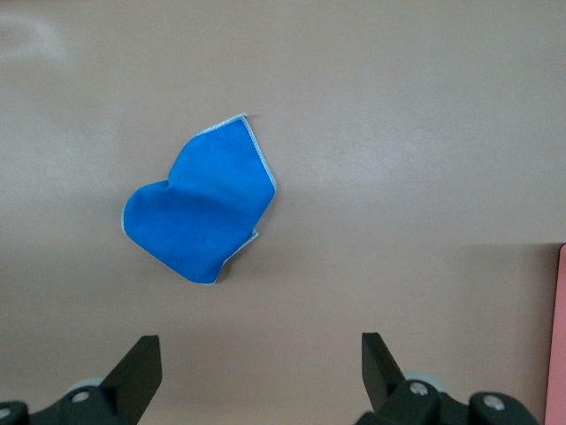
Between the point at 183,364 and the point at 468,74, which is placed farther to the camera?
the point at 183,364

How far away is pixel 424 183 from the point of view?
0.469 m

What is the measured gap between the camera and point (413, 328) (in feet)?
1.613

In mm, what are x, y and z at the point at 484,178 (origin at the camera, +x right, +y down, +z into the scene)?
(272, -48, 464)

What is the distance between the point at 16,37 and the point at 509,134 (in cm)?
69.5

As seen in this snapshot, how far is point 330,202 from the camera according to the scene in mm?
479

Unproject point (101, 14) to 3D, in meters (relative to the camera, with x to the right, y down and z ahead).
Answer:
(-0.254, -0.276, 0.469)

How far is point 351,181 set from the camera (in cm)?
47.5

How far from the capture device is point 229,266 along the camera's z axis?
1.635 ft

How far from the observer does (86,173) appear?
1.624ft

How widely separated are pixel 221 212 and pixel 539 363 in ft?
1.644

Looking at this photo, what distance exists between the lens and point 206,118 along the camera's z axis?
47.7 cm

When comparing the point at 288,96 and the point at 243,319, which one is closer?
the point at 288,96

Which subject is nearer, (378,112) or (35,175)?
(378,112)

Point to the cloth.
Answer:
(199, 213)

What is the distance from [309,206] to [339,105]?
0.470 feet

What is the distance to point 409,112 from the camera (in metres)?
0.460

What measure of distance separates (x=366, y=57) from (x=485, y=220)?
0.276 m
